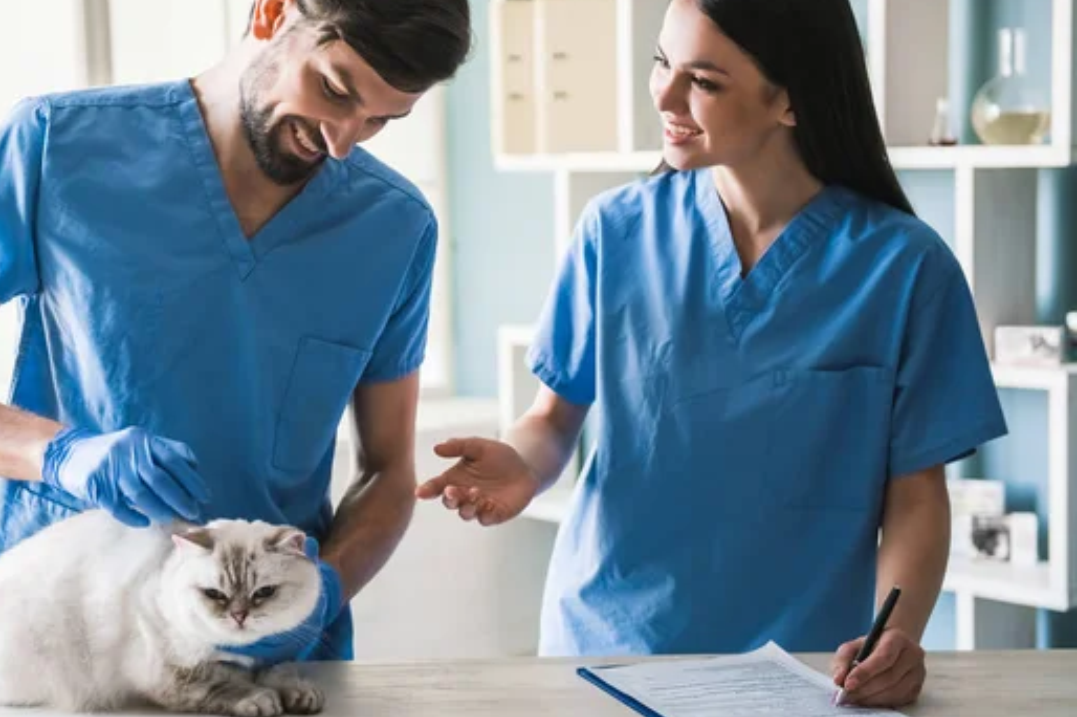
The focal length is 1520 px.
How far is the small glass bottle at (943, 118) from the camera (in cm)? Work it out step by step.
Opposite edges: (946, 97), (941, 146)
Real size ≈ 9.6 cm
Size in pixels = √((946 - 941)² + (146 - 97)²) = 49 px
Distance from the camera = focal length · real size / size in pixels = 1520 · 9.6 / 49 = 297.8 cm
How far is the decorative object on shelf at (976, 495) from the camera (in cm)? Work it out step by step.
Opposite edges: (949, 497), (1005, 497)
Real size ≈ 11.3 cm
Size in pixels = 1005 - 949 = 56 px
Distance from the camera = focal length · real size / size in pixels = 1520 · 11.3 / 56 = 306.7 cm
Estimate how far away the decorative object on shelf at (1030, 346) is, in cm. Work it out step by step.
Opposite edges: (994, 346), (1067, 346)
Real size ≈ 14.1 cm
Size in pixels = 1067 - 994 = 73 px
Distance from the camera = focal length · real size / size in pixels = 1520 · 14.1 / 73 = 293.6 cm
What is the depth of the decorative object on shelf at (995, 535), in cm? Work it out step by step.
Opposite edges: (951, 537), (1039, 537)
Real size ≈ 17.6 cm
Size in pixels = 1039 - 951 = 88 px
Distance from the camera = focal length · real size / size in pixels = 1520 · 17.6 / 88 = 304.0 cm
